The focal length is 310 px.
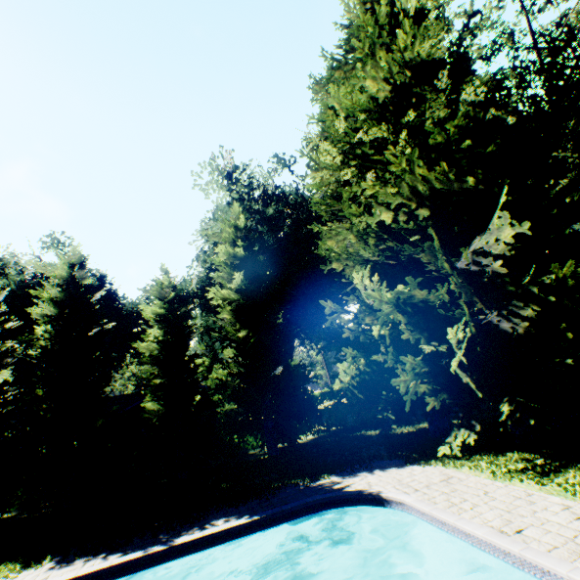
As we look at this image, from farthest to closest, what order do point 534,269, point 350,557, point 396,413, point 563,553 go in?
point 396,413, point 534,269, point 350,557, point 563,553

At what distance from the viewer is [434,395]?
1161cm

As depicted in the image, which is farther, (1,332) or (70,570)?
(1,332)

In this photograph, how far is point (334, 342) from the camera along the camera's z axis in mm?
17217

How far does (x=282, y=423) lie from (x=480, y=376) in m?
10.5

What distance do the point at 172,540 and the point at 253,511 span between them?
260cm

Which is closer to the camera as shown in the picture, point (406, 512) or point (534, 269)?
point (406, 512)

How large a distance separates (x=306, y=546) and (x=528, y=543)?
647 cm

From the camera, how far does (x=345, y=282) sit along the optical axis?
18208 millimetres

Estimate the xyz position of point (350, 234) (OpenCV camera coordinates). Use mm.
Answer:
(3472, -3203, 18126)

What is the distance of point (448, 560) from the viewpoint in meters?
7.90

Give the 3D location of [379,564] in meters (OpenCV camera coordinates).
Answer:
(2.74, 8.51, 9.79)

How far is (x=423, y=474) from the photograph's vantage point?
36.1 feet

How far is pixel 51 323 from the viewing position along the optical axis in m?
16.4

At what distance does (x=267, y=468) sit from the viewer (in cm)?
1552

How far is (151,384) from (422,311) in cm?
1459

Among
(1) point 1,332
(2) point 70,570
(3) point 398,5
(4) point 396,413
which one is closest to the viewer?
(2) point 70,570

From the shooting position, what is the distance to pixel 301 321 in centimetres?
3085

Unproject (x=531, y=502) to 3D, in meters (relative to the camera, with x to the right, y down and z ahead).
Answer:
(5.91, 5.21, 7.84)

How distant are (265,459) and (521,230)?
1626 cm

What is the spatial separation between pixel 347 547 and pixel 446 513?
4034mm

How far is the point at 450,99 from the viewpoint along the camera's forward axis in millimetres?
14826

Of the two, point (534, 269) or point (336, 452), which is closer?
point (534, 269)
